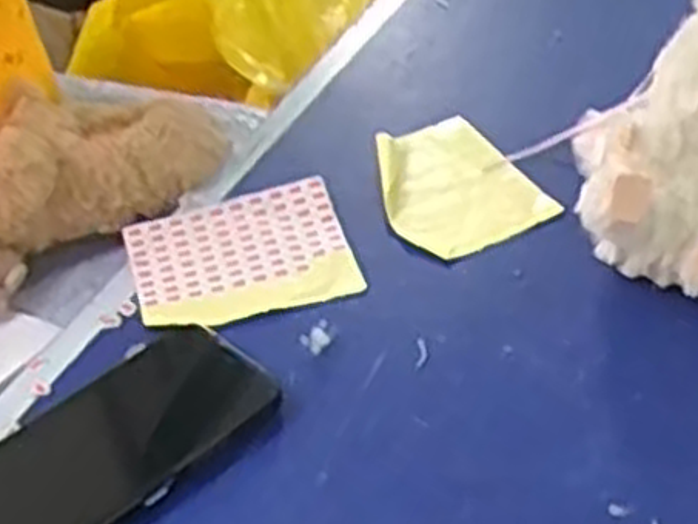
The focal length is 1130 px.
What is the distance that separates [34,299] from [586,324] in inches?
12.80

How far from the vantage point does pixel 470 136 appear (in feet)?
2.348

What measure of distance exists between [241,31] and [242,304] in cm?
37.8

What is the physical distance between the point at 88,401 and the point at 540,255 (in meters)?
0.254

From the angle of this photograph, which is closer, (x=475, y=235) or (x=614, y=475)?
(x=614, y=475)

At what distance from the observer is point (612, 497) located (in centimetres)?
49.7

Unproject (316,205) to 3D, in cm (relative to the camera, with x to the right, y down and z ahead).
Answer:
(-1.8, -3.3, 67.9)

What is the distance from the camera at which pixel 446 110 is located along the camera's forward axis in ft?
2.469

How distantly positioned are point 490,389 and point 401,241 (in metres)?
0.125

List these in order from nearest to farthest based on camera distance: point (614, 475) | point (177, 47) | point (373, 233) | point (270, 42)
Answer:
point (614, 475) < point (373, 233) < point (270, 42) < point (177, 47)

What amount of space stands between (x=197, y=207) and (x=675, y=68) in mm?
283

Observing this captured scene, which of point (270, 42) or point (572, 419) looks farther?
point (270, 42)

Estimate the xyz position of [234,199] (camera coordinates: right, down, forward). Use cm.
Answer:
(-6.7, -3.6, 68.4)

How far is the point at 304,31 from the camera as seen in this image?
95.6 cm

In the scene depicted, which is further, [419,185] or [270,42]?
[270,42]

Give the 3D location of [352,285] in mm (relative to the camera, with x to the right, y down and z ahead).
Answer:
(2, 14, 629)

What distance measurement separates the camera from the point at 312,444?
1.779 feet

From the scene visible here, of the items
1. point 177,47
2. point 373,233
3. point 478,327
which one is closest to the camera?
point 478,327

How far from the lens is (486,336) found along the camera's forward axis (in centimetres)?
58.6

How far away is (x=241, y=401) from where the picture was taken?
55.8 centimetres

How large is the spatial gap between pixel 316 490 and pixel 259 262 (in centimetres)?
16.9

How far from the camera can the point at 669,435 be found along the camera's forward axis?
1.706ft

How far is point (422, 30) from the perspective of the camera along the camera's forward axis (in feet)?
2.726
